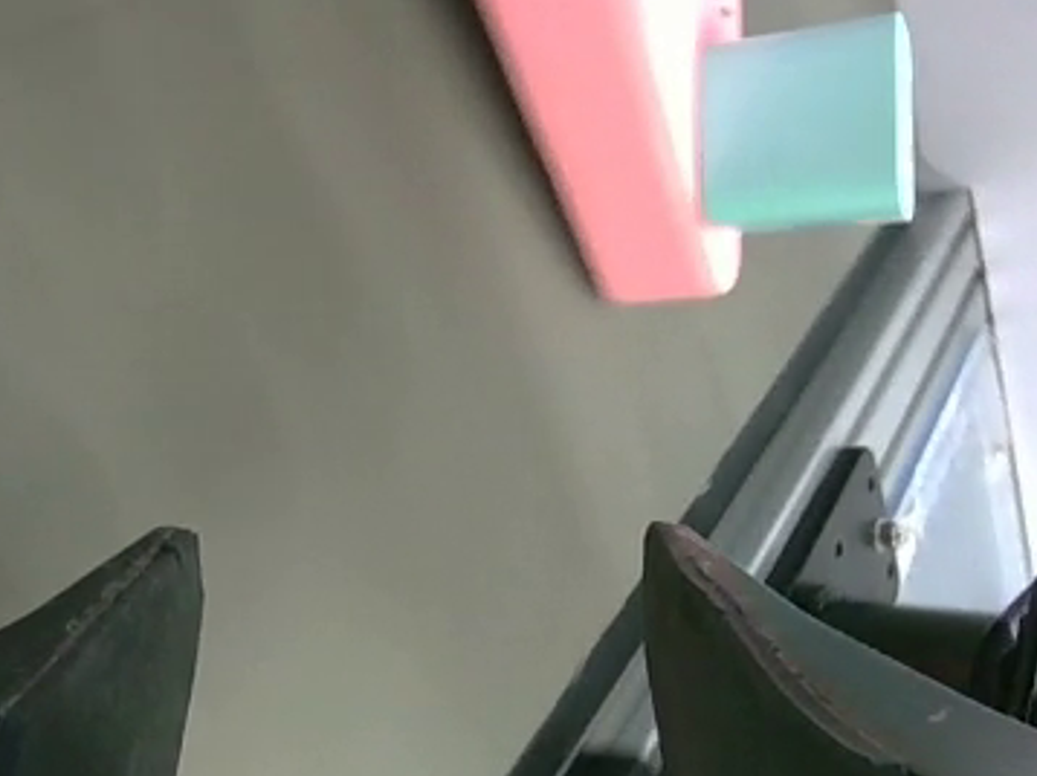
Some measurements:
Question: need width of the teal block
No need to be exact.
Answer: ~42mm

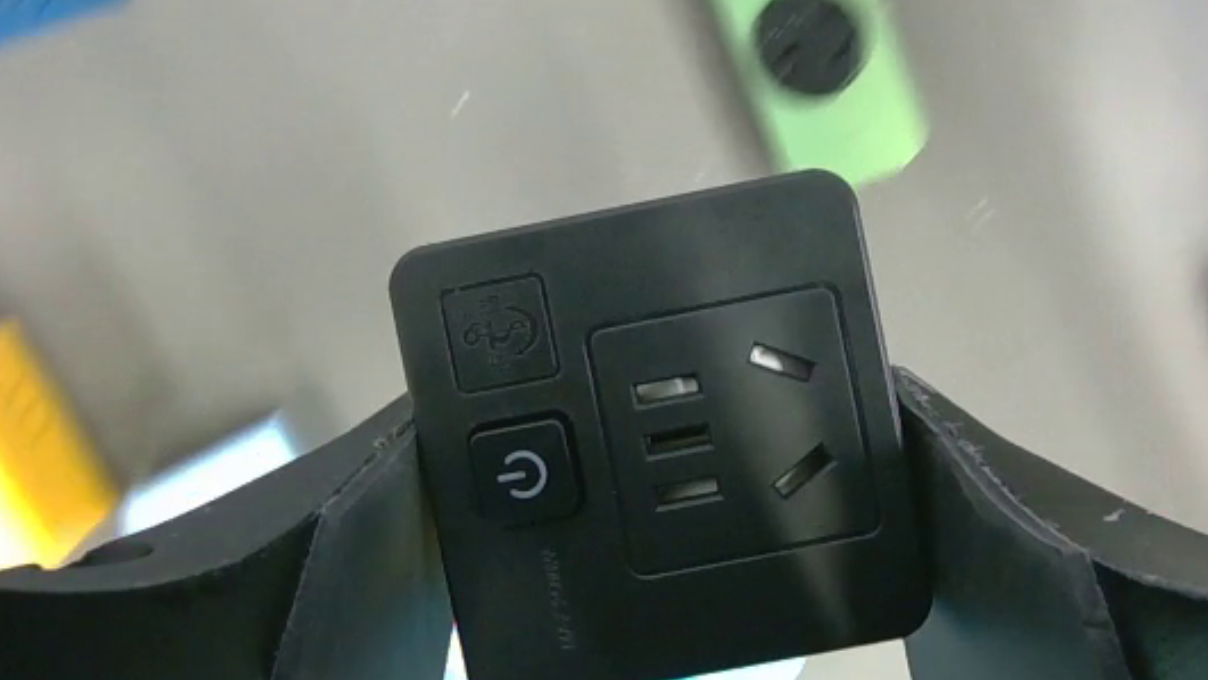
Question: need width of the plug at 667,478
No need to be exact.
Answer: ~57mm

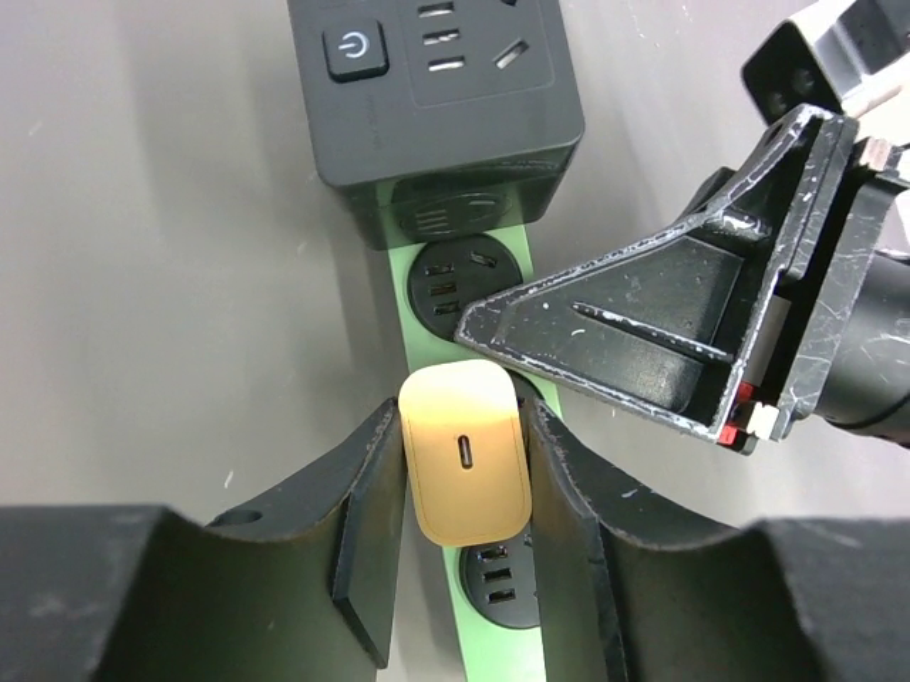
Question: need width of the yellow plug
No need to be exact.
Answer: ~27mm

